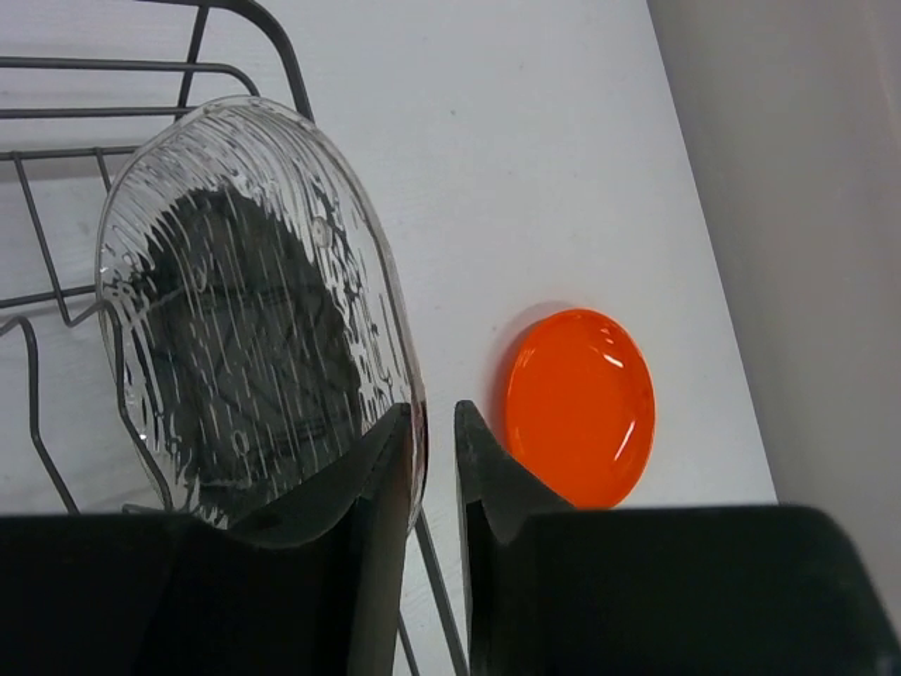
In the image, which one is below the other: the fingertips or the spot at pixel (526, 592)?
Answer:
The spot at pixel (526, 592)
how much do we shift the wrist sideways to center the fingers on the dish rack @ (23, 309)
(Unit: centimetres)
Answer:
Left: 18.8 centimetres
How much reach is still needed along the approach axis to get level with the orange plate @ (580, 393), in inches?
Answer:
6.2 inches
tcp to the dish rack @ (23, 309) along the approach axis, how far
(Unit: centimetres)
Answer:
9.1 centimetres
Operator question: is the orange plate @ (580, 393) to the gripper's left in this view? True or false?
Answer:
False
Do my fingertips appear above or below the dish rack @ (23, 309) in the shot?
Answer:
Below
